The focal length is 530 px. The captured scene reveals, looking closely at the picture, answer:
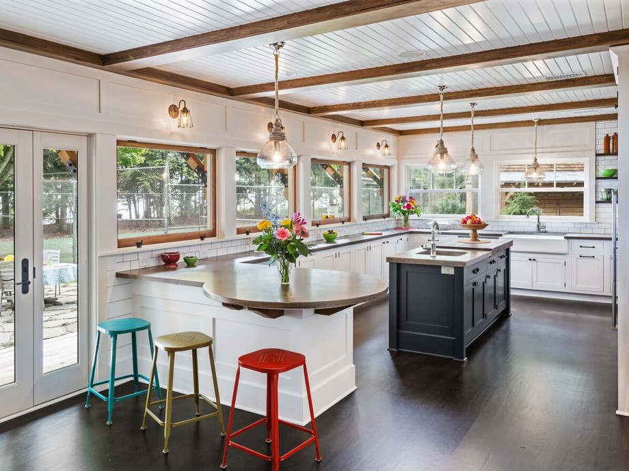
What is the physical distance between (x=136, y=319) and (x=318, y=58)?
8.43 ft

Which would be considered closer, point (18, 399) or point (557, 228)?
point (18, 399)

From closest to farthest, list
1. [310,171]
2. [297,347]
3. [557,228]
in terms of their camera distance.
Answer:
[297,347] < [310,171] < [557,228]

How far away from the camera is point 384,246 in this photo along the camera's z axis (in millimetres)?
7931

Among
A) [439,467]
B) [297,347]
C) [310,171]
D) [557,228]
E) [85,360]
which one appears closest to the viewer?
[439,467]

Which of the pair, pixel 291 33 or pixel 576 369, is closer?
pixel 291 33

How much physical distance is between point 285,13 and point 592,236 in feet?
19.3

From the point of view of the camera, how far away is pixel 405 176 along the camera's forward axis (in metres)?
9.30

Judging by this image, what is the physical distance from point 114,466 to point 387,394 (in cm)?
199

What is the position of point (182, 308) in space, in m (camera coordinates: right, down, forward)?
(-1.02, 0.57, 4.08)

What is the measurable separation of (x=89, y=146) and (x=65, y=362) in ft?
5.53

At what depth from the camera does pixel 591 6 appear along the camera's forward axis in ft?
10.6

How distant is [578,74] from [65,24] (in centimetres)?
448

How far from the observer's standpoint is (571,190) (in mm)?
8083

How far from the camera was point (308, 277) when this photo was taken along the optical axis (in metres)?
3.95

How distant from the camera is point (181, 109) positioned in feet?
15.7

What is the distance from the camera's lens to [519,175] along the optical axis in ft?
27.8

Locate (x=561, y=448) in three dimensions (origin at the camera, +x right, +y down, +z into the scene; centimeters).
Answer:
(148, 128, 314)

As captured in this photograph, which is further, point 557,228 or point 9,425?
point 557,228

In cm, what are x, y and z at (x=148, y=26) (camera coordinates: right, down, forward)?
(-109, -137, 345)

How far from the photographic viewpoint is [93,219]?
417 centimetres

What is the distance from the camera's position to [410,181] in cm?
941

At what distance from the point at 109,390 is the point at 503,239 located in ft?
16.4
